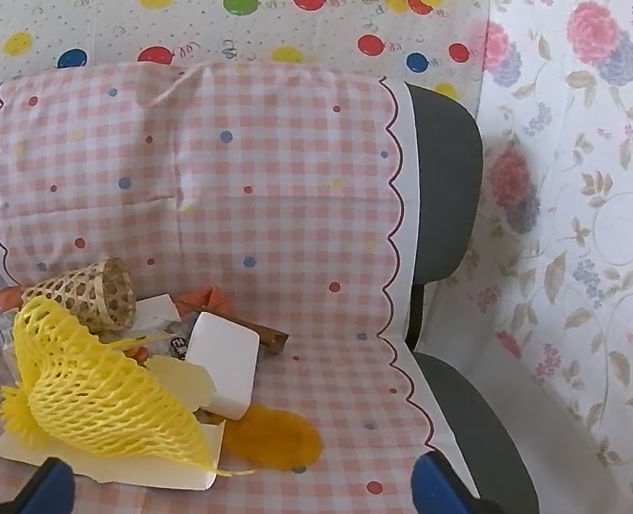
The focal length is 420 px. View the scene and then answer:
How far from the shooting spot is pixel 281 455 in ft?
1.148

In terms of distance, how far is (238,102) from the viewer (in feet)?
1.612

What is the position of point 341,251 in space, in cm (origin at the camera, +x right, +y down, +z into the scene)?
(3.3, -0.7, 54.4)

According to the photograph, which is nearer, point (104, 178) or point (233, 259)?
point (104, 178)

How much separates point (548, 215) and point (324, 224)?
39.3 centimetres

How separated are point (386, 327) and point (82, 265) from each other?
0.424m

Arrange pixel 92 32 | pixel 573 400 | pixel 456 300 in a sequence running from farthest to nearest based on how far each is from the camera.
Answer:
1. pixel 456 300
2. pixel 573 400
3. pixel 92 32

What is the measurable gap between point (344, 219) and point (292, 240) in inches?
2.82

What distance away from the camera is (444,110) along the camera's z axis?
21.02 inches

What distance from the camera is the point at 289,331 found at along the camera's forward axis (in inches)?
22.14

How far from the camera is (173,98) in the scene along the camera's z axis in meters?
0.470

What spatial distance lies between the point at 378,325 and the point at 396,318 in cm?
2.8

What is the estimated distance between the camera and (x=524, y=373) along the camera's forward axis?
65.5 centimetres

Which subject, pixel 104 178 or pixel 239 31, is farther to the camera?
pixel 239 31

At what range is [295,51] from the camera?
61.3 cm

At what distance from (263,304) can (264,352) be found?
75mm

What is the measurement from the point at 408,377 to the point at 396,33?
563 mm

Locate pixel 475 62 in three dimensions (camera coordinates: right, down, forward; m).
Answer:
(0.325, -0.395, 0.724)

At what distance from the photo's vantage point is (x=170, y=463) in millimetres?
284

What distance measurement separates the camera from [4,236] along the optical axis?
0.455 metres

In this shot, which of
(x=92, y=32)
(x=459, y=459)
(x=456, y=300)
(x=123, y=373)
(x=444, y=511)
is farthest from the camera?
(x=456, y=300)

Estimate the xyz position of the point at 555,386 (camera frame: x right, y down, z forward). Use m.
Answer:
(0.402, 0.183, 0.583)

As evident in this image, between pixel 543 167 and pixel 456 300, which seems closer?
pixel 543 167
